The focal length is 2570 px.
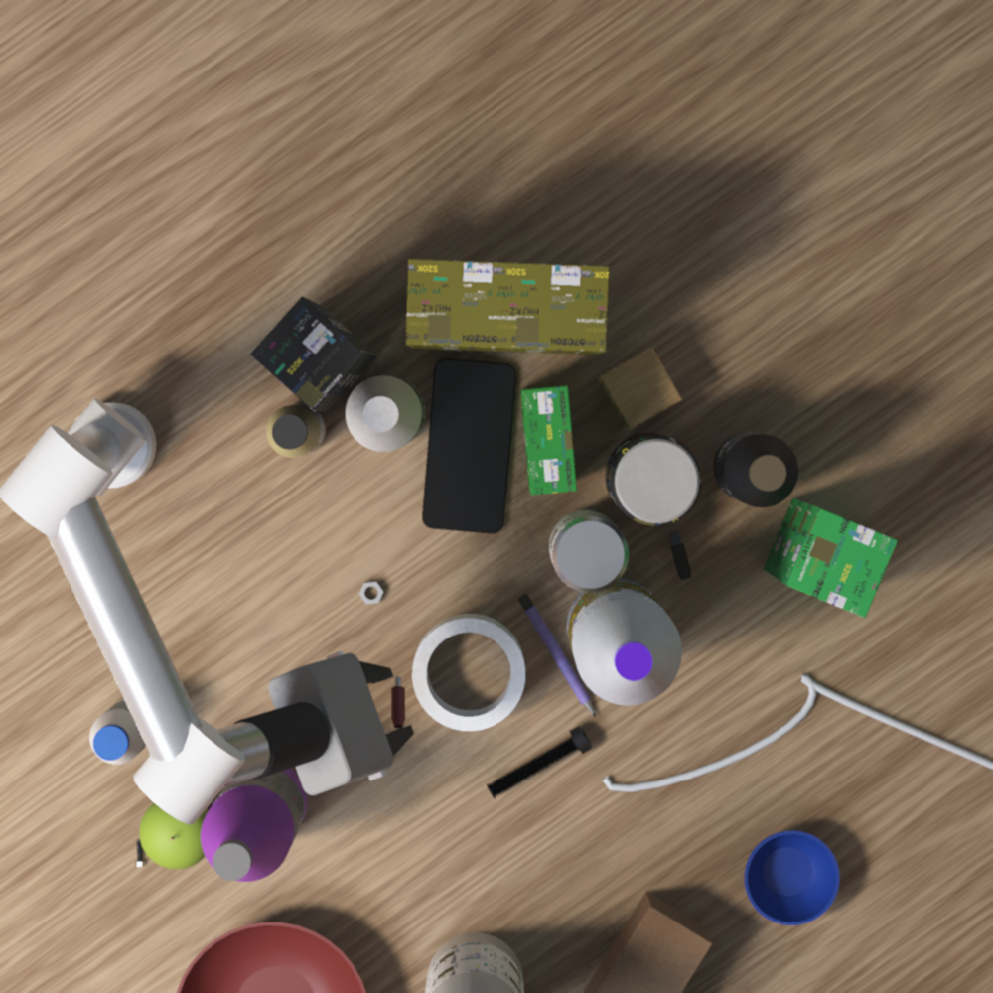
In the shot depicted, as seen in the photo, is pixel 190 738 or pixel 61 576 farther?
pixel 61 576

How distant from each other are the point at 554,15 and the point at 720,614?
56.1 cm

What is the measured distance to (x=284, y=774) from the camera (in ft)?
7.54

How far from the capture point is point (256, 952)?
7.670 ft

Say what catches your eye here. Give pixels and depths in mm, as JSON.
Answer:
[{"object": "cube", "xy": [639, 388], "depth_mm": 2273}, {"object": "bottle", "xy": [756, 469], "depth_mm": 2156}]

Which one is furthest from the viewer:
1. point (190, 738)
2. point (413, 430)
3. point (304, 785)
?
point (413, 430)

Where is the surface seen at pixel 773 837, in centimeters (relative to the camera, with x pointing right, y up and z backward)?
(24.8, -30.6, -230.7)

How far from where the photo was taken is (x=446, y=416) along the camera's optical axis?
232.0cm

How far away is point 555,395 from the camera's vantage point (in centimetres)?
215.6

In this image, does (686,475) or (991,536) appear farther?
(991,536)

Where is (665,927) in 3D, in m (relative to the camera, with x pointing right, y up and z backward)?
(0.150, -0.382, -2.278)

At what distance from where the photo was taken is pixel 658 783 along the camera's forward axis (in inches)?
91.93

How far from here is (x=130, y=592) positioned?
74.63 inches

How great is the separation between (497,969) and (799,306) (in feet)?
2.13

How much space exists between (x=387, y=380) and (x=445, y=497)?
0.16 meters

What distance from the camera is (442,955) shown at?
230.2 centimetres

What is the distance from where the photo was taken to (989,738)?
92.14 inches

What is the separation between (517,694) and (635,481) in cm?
23.6
